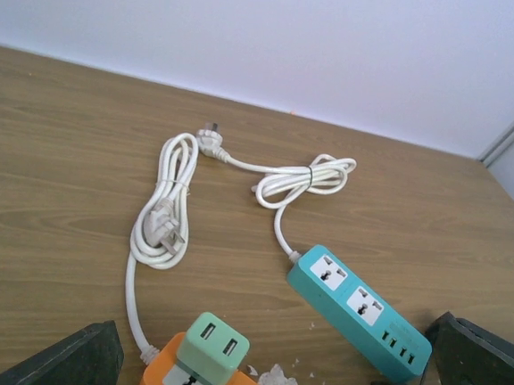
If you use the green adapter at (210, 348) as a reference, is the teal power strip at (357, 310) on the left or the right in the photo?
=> right
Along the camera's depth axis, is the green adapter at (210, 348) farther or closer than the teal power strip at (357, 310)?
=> closer
